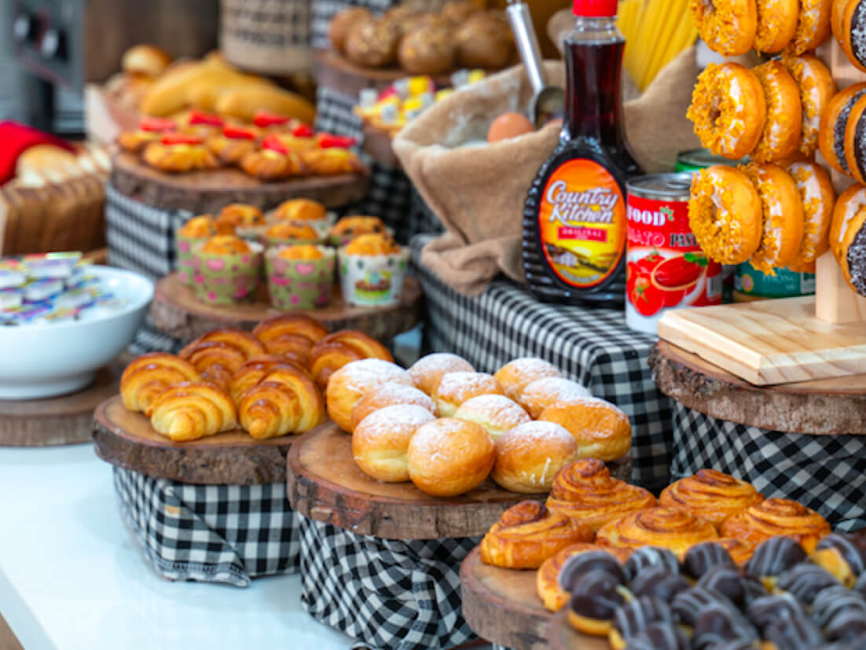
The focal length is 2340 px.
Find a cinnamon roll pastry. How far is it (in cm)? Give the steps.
Position in the image: (658, 530)
Endpoints: (598, 532), (717, 530)
Size in the image = sqrt((717 - 598)**2 + (532 - 530)**2) = 119 px
Actual size ~ 7.0 cm
Distance from the camera = focal length * actual size / size in the image = 2340 * 7.0 / 119 = 137.6 cm
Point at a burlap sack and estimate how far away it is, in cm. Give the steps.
Position in the image: (515, 163)
Endpoints: (431, 206), (695, 80)
Size in the image = sqrt((695 - 431)**2 + (206 - 80)**2) = 293 px
Actual size ~ 23.1 cm
Distance from the camera = focal length * actual size / size in the image = 2340 * 23.1 / 293 = 184.5 cm
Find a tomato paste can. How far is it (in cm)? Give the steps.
Position in the image: (665, 252)
Endpoints: (656, 332), (658, 175)
Size in the image = sqrt((658 - 656)**2 + (332 - 175)**2) = 157 px
Actual size ~ 11.2 cm
Distance from the camera = focal length * actual size / size in the image = 2340 * 11.2 / 157 = 166.9 cm
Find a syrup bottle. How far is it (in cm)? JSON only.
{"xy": [584, 172], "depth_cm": 174.9}
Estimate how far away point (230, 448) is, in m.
1.619
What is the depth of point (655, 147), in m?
1.846
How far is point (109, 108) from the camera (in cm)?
273.9
